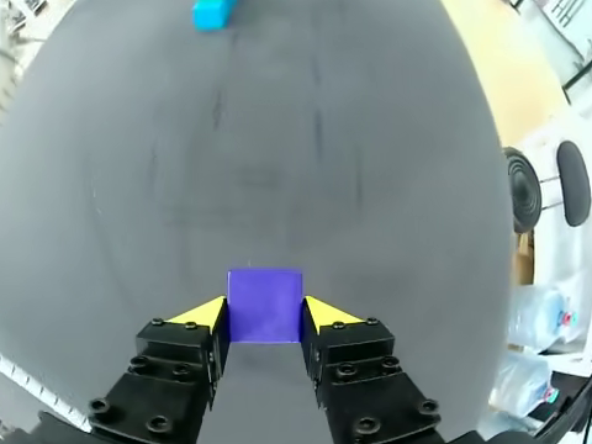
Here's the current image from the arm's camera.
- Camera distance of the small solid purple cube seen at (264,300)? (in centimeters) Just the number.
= 9.7
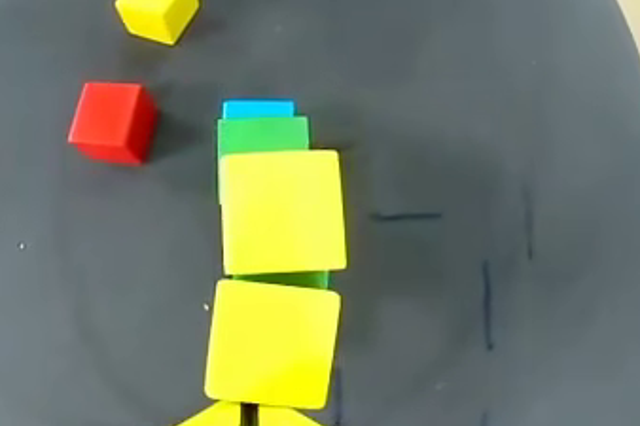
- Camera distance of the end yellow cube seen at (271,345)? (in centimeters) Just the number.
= 9.3
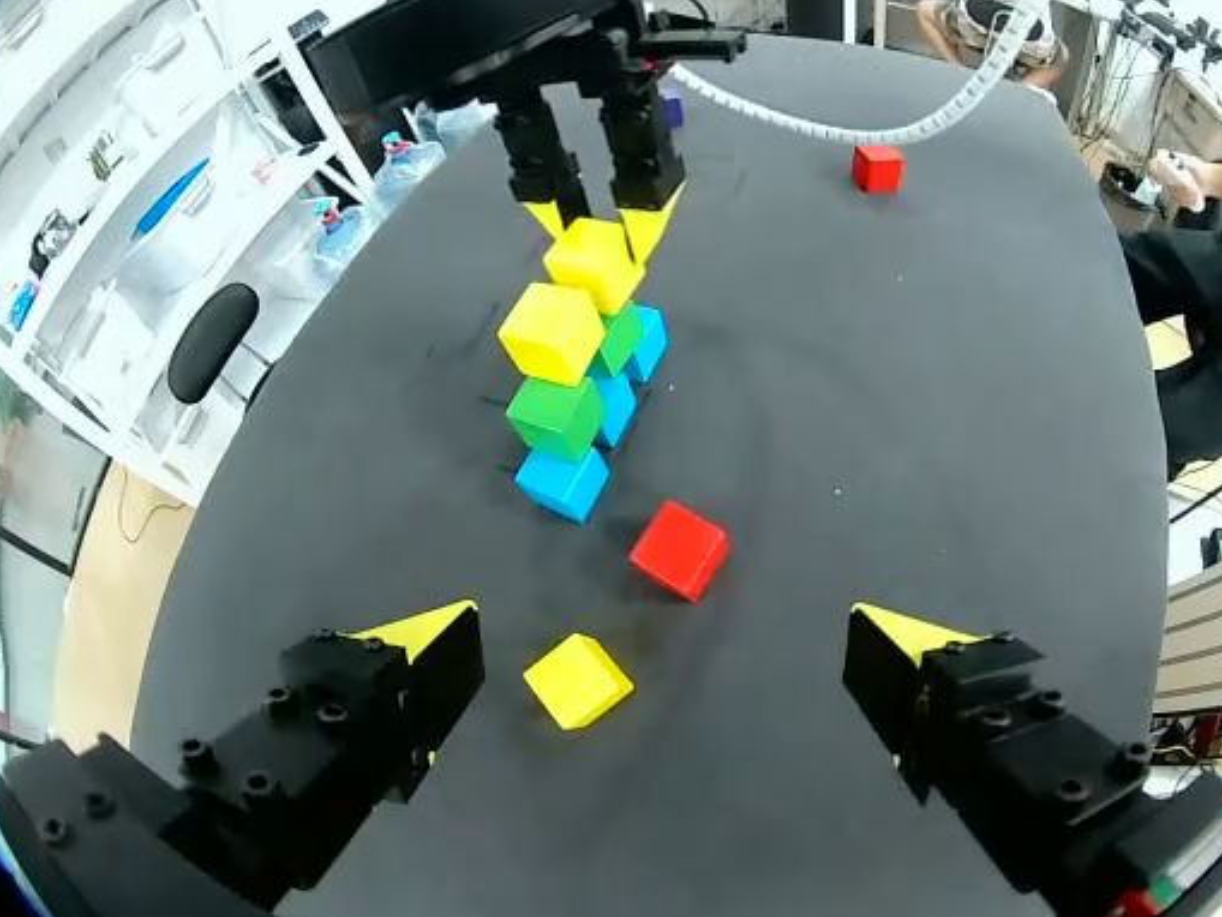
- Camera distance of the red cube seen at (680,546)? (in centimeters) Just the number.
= 20.7
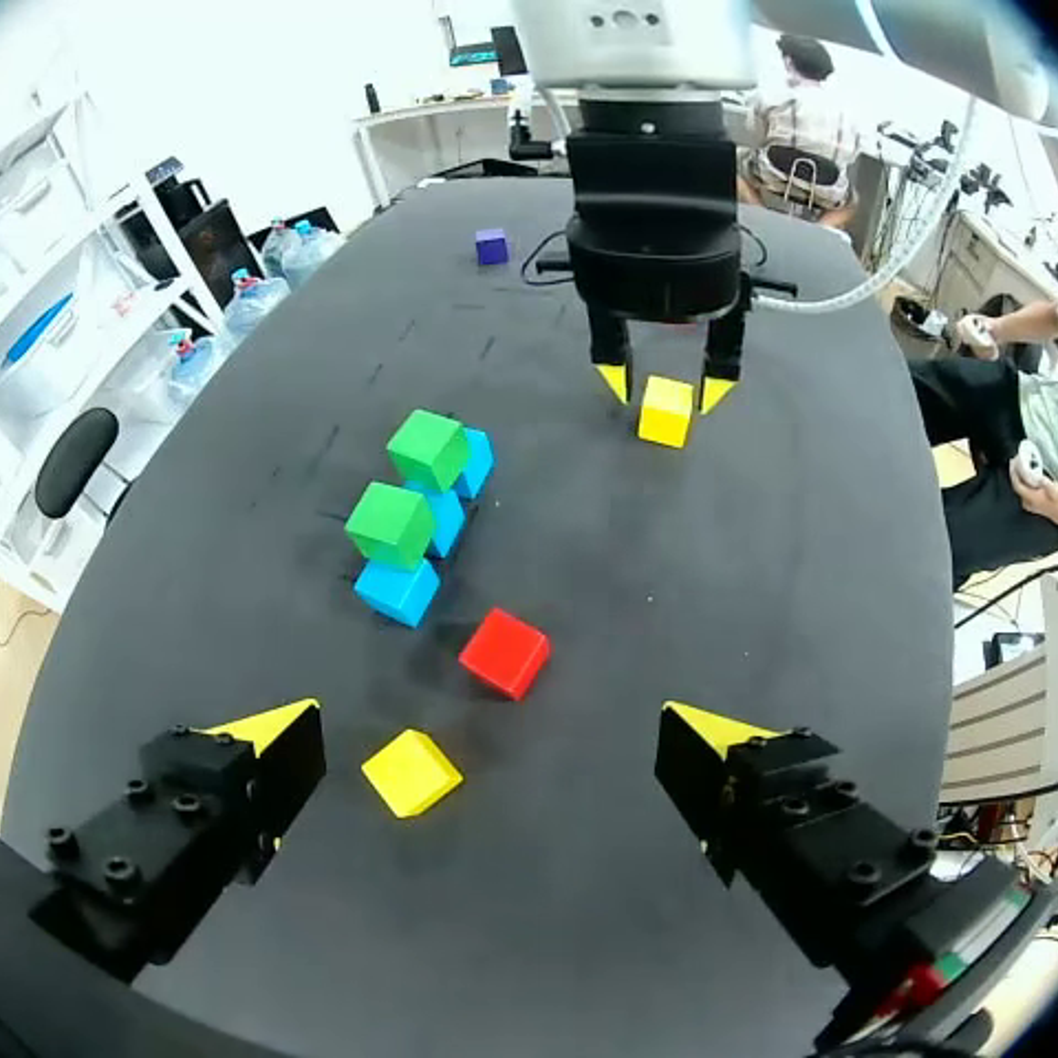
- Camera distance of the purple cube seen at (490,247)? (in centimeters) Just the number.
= 40.7
